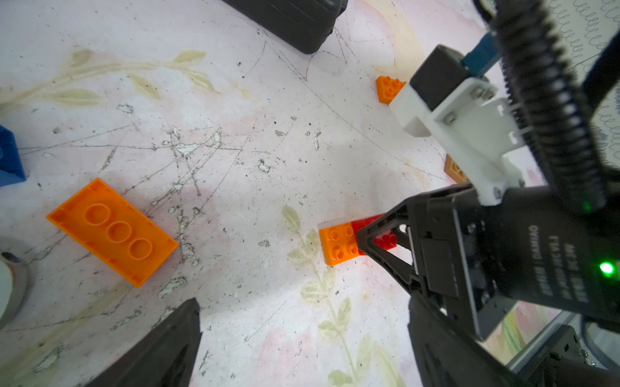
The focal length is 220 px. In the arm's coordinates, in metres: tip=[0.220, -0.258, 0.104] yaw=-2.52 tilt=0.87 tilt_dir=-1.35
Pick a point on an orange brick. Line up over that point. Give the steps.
Orange brick: pixel (98, 218)
Spot straight below the gripper: (258, 289)
Gap right in the image ≈ -0.105 m
Gap up in the image ≈ 0.044 m
Image right, in the arm's axes = (cos(yaw), sin(yaw)) = (cos(-2.52), sin(-2.52)) = (-0.813, -0.582)
Image up, in the arm's axes = (-sin(yaw), cos(yaw)) = (0.582, -0.813)
Move = gap right × image right + gap up × image up = -0.105 × (-0.813, -0.582) + 0.044 × (0.582, -0.813) = (0.111, 0.025) m
Goal = tip + move = (0.220, -0.258) + (0.111, 0.025) = (0.331, -0.233) m
Length of the move = √(0.111² + 0.025²) = 0.114 m
Lined up before the move (within 0.02 m)? 0.114 ≥ 0.02, so no
